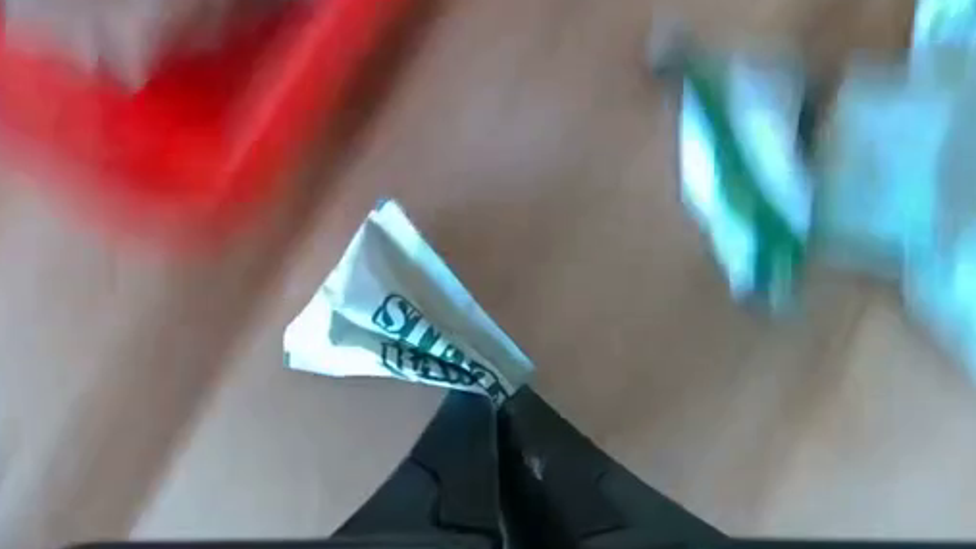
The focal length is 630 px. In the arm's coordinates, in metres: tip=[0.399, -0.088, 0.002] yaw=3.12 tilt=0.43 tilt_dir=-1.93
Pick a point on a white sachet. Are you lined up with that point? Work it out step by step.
White sachet: at (391, 322)
Spot straight below the gripper: (499, 417)
Offset right in the picture ≈ -0.019 m
Offset up in the picture ≈ 0.017 m
Picture right, in the arm's axes = (cos(yaw), sin(yaw)) = (cos(3.12), sin(3.12)) = (-1.000, 0.022)
Picture up, in the arm's axes = (-sin(yaw), cos(yaw)) = (-0.022, -1.000)
Move = offset right * picture right + offset up * picture up = -0.019 * (-1.000, 0.022) + 0.017 * (-0.022, -1.000) = (0.019, -0.017) m
Target = tip + move = (0.399, -0.088) + (0.019, -0.017) = (0.418, -0.105) m
Distance to move = sqrt(0.019^2 + (-0.017)^2) = 0.025 m
Lined up (within 0.02 m)? 0.025 >= 0.02, so no
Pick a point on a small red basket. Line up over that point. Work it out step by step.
Small red basket: at (170, 155)
Spot straight below the gripper: (499, 417)
Offset right in the picture ≈ -0.055 m
Offset up in the picture ≈ 0.044 m
Picture right, in the arm's axes = (cos(yaw), sin(yaw)) = (cos(3.12), sin(3.12)) = (-1.000, 0.022)
Picture up, in the arm's axes = (-sin(yaw), cos(yaw)) = (-0.022, -1.000)
Move = offset right * picture right + offset up * picture up = -0.055 * (-1.000, 0.022) + 0.044 * (-0.022, -1.000) = (0.054, -0.045) m
Target = tip + move = (0.399, -0.088) + (0.054, -0.045) = (0.453, -0.133) m
Distance to move = sqrt(0.054^2 + (-0.045)^2) = 0.070 m
Lined up before the move (within 0.02 m)? 0.070 >= 0.02, so no
